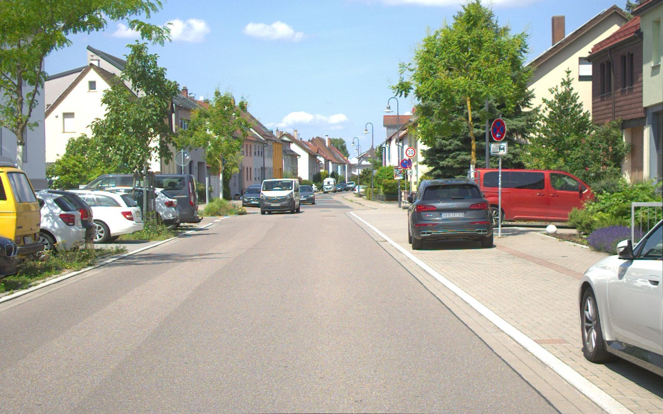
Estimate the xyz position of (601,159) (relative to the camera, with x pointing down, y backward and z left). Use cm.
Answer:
(-152, -4223, -970)

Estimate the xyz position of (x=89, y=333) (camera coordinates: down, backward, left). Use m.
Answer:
(1.35, -12.29, 2.49)

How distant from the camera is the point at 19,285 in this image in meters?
17.7

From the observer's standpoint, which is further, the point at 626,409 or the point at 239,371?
the point at 239,371

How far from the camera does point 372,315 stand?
46.2 ft

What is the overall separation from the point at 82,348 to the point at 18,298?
5.57 metres

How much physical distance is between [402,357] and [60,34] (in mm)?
13037

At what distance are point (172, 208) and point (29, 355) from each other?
92.1 feet

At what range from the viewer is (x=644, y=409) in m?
8.06

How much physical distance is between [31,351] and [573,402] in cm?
526

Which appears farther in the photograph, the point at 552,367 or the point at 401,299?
the point at 401,299

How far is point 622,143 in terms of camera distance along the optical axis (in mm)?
40747

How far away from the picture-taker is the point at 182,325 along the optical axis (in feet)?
42.6

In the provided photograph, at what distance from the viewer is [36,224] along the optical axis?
19856 mm

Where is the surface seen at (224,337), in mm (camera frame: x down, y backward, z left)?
(1352, -11939, 1060)

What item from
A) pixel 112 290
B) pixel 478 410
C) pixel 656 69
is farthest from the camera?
pixel 656 69

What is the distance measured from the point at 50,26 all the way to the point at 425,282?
323 inches

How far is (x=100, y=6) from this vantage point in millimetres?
20920

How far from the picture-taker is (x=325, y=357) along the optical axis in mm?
10627

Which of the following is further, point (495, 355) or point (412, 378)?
point (495, 355)

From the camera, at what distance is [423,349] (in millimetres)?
11100

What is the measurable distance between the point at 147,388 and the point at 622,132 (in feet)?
110

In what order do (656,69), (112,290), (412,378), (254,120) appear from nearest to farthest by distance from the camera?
(412,378), (112,290), (656,69), (254,120)
